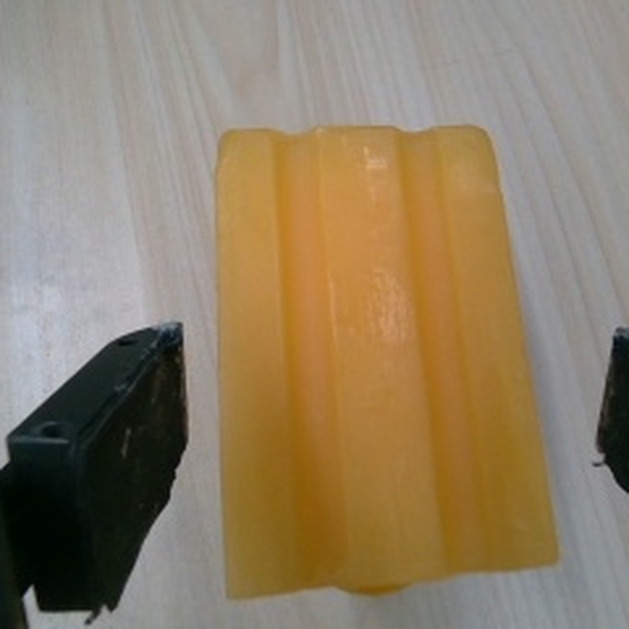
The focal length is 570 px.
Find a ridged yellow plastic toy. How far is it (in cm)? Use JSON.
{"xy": [378, 355], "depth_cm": 12.9}
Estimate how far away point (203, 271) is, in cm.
22.1
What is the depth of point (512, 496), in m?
0.124
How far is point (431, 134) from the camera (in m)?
0.147
